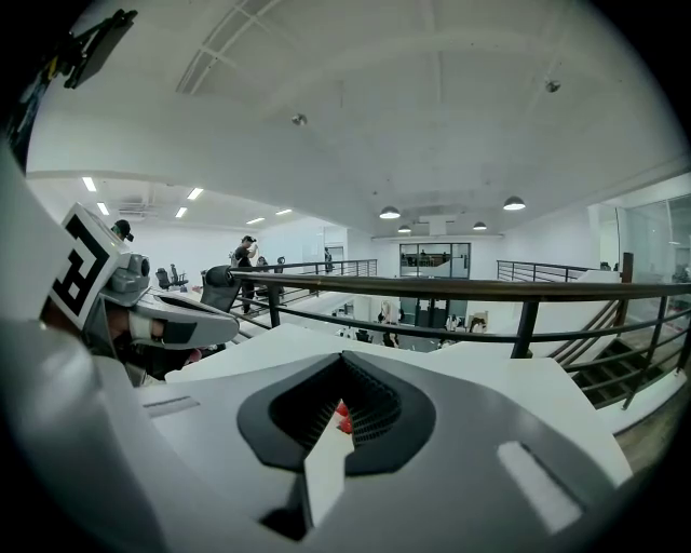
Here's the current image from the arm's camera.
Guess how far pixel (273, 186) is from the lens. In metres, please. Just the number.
2.55
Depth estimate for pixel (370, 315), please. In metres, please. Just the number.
7.69
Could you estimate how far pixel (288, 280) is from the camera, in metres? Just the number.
0.94
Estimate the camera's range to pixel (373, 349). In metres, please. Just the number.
0.58
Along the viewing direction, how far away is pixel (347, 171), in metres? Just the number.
3.80
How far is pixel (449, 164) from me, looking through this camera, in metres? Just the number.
3.21
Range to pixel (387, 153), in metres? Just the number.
3.15
